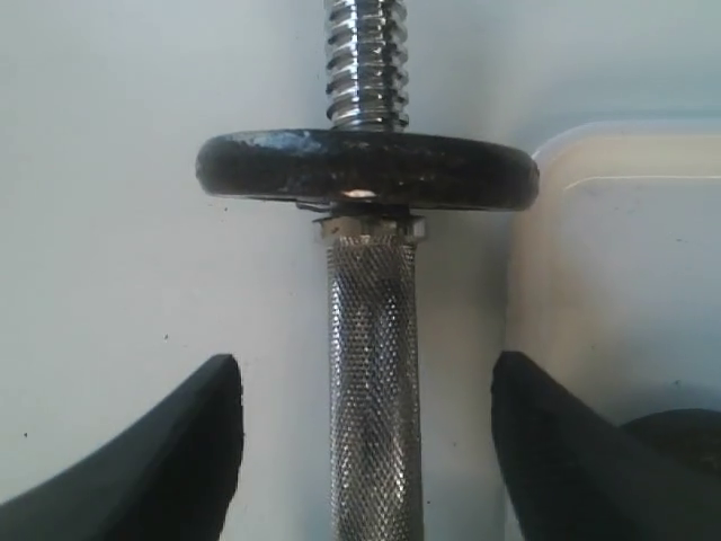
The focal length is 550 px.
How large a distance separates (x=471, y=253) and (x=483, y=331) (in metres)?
0.028

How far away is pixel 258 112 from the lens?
0.685ft

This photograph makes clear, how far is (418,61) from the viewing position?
0.673ft

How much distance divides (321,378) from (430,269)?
5.5 cm

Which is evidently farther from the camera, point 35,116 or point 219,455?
point 35,116

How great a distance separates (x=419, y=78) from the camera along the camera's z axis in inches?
8.04

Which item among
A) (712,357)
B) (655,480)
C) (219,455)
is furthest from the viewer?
(712,357)

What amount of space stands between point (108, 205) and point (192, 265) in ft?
0.141

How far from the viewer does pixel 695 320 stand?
18.6 centimetres

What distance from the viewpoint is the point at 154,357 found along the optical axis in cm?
20.1

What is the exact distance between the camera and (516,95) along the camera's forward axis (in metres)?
0.200

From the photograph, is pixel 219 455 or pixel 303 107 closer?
pixel 219 455

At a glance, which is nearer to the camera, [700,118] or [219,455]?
[219,455]

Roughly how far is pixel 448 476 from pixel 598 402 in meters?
0.056

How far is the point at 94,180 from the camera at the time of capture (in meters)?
0.216

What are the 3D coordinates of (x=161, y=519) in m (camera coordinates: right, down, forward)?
(-0.027, 0.037, 0.076)

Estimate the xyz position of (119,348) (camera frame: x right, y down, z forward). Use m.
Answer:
(-0.087, 0.038, 0.204)

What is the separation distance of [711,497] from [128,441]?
7.8 cm

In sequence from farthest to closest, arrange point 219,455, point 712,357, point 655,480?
1. point 712,357
2. point 219,455
3. point 655,480

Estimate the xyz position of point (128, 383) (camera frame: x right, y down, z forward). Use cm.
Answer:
(-8.3, 5.0, 20.3)

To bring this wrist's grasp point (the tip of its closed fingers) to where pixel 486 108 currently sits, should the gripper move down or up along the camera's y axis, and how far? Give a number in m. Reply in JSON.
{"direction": "up", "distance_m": 0.081}

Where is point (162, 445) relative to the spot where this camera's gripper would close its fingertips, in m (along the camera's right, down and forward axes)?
(-0.030, -0.003, -0.039)

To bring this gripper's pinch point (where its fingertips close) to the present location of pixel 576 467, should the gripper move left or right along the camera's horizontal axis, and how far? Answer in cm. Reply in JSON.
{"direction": "right", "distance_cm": 2.9}

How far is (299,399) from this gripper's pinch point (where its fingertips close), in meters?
0.085

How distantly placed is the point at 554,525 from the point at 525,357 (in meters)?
0.031

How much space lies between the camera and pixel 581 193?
0.624 ft

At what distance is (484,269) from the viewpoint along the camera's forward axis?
195 mm
